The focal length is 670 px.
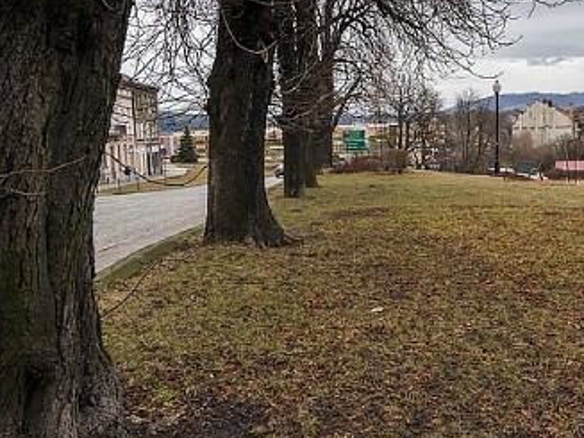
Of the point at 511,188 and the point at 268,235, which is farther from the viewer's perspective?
the point at 511,188

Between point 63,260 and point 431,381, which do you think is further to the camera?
point 431,381

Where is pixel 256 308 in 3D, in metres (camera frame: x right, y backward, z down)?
(-0.23, -5.88, 0.73)

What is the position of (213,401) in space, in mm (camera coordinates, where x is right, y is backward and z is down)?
(-382, -4019, 1002)

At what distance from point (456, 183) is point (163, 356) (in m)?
19.0

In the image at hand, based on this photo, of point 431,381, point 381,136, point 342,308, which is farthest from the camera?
point 381,136

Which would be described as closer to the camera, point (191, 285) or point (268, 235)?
point (191, 285)

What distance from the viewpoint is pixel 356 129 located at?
39.1 m

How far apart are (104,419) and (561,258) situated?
16.8 feet

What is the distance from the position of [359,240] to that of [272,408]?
558 centimetres

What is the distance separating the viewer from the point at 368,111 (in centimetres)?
1811

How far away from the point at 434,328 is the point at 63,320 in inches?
104

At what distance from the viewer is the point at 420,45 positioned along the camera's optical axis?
7760mm

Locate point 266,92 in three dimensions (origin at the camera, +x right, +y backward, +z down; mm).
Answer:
(-249, -8699, -1622)

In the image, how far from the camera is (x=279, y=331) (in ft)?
17.0

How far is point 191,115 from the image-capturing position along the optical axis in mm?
9622

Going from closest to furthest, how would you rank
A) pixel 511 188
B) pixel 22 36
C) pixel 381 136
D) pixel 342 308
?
pixel 22 36 < pixel 342 308 < pixel 511 188 < pixel 381 136

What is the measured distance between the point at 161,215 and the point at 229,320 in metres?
12.7

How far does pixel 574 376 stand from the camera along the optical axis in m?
3.71

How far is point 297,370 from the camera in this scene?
435 centimetres

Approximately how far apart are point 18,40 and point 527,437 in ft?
9.07

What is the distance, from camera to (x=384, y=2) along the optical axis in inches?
272

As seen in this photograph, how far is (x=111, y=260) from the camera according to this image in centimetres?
1008
